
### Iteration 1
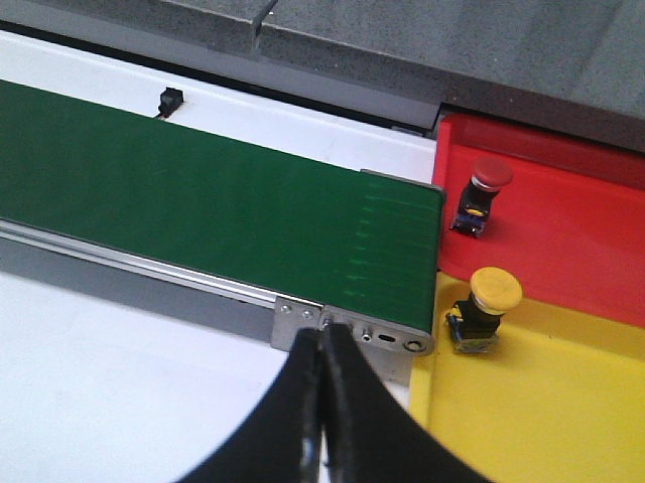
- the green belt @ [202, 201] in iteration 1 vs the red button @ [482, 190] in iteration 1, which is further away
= red button

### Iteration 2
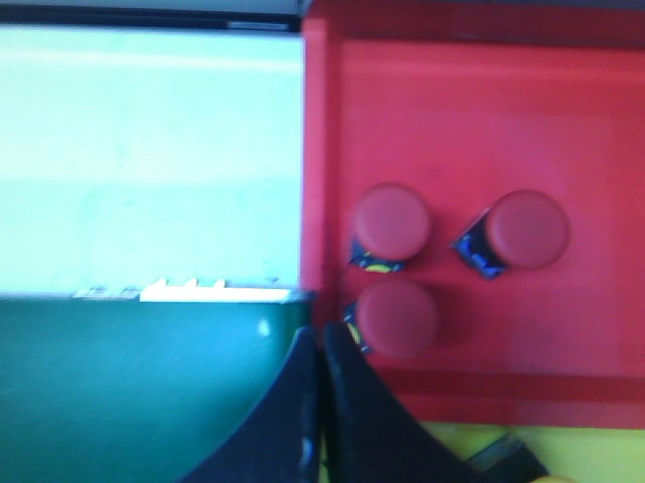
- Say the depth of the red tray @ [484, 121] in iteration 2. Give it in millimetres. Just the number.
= 320
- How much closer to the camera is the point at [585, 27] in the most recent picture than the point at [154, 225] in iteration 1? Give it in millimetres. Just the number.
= 68
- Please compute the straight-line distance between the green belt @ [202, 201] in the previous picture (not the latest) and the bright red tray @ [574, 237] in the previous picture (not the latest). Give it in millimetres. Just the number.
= 378
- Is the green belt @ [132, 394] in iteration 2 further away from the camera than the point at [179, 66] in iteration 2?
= No.
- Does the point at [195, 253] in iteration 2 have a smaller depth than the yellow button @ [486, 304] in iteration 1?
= Yes.
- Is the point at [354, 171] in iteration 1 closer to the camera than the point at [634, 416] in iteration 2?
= No.
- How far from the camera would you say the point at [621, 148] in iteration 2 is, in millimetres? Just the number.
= 319
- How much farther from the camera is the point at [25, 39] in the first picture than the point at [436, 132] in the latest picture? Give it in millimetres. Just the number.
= 331
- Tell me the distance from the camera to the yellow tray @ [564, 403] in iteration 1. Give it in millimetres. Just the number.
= 389
